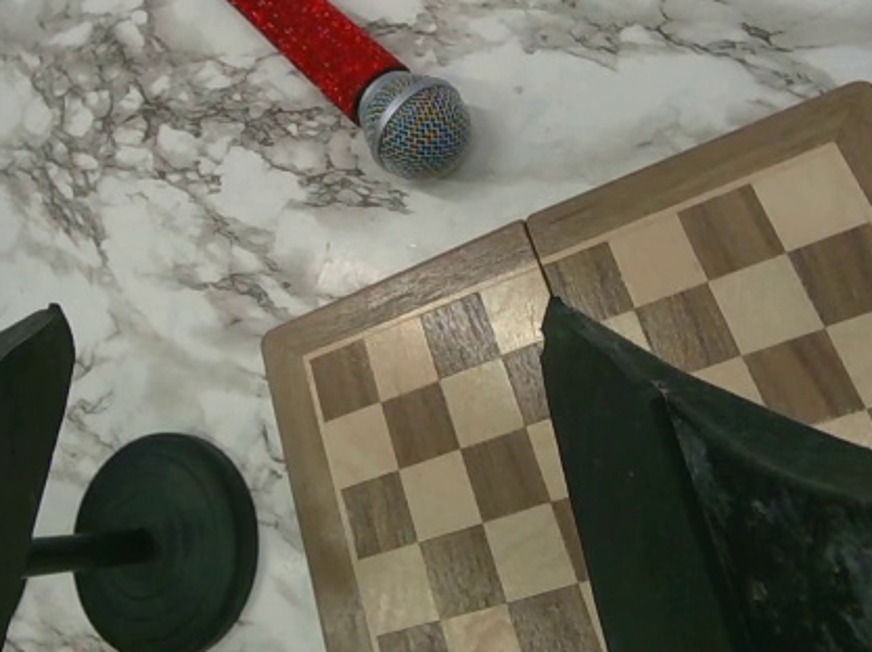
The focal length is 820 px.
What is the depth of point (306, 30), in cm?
43.3
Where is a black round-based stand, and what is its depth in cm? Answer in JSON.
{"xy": [162, 548], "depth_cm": 40.6}
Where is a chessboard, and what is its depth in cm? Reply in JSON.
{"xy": [789, 260], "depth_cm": 30.8}
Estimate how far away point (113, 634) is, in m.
0.412
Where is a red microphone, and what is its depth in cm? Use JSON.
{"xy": [412, 118], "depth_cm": 37.5}
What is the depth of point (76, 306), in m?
0.508
